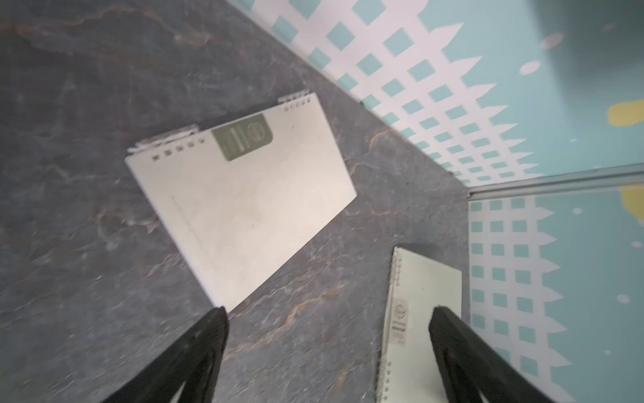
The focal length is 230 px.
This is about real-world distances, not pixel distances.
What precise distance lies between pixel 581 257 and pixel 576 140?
0.252m

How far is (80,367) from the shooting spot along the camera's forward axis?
0.153 metres

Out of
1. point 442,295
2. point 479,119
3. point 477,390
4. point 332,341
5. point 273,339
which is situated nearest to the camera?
point 477,390

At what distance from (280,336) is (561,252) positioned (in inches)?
25.90

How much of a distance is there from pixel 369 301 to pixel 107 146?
339 mm

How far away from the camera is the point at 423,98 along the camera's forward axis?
389mm

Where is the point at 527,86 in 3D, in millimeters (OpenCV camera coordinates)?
(301, -152, 333)

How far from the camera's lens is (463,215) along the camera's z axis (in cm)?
59.1

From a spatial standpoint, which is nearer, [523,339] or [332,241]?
[332,241]

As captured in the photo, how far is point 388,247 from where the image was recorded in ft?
1.246

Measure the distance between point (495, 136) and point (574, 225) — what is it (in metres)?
0.298

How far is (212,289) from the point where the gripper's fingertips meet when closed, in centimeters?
15.3

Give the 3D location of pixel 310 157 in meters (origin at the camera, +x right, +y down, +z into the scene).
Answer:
(-0.019, -0.047, 0.289)

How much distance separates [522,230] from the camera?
58.6 centimetres

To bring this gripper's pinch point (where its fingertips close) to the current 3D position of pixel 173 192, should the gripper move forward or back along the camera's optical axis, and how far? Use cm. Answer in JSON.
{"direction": "forward", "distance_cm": 9.7}

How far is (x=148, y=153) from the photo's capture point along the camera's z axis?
0.609 feet

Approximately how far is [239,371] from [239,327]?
38 millimetres

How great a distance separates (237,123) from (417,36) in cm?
25.1

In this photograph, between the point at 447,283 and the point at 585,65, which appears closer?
the point at 585,65

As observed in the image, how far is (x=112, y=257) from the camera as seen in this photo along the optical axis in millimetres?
169

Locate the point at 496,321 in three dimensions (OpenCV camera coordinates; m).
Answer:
(0.440, 0.301, 0.575)

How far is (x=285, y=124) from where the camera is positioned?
0.898 feet

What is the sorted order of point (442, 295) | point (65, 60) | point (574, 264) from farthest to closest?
1. point (574, 264)
2. point (442, 295)
3. point (65, 60)

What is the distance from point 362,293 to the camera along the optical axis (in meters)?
0.330

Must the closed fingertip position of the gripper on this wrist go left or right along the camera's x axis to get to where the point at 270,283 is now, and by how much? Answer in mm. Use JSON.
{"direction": "left", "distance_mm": 59}

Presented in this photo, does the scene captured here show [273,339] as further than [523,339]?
No

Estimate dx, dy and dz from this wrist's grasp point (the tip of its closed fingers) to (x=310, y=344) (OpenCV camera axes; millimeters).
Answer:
(-18, 113, 170)
